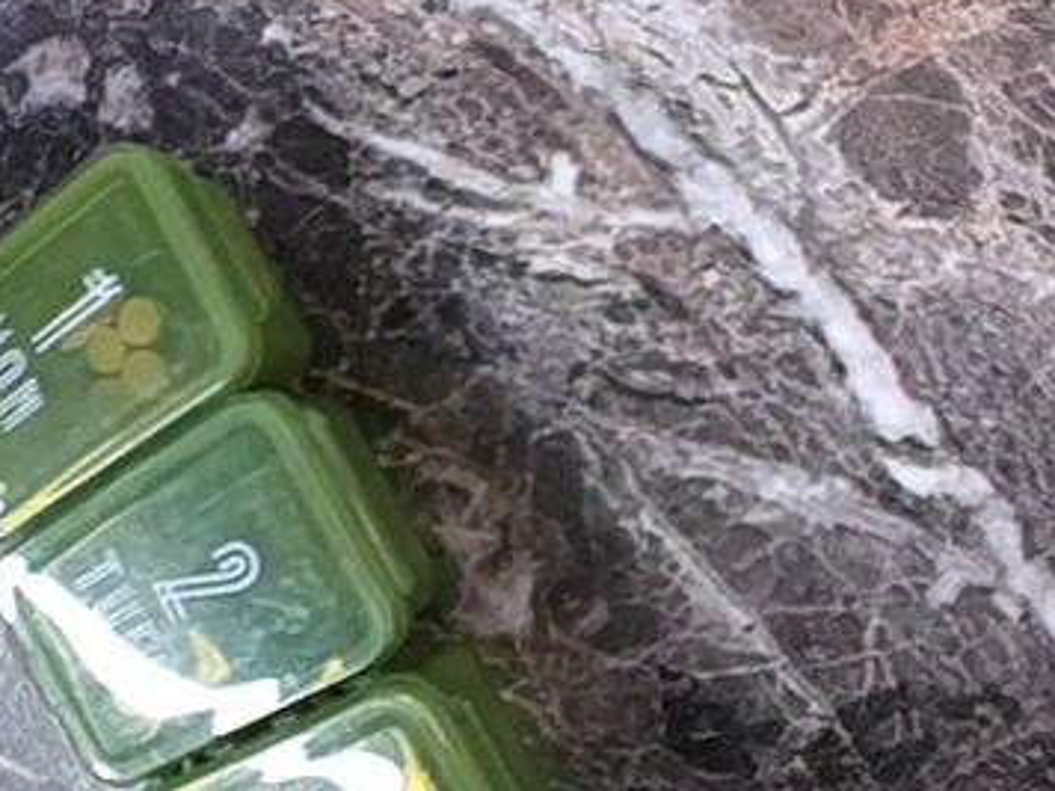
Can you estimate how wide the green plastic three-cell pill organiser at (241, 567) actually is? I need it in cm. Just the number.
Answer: 3
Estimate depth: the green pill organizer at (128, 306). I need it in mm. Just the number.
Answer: 95
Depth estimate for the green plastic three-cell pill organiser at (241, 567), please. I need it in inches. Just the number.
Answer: 4
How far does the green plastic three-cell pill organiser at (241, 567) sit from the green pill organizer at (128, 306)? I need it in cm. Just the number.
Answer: 3
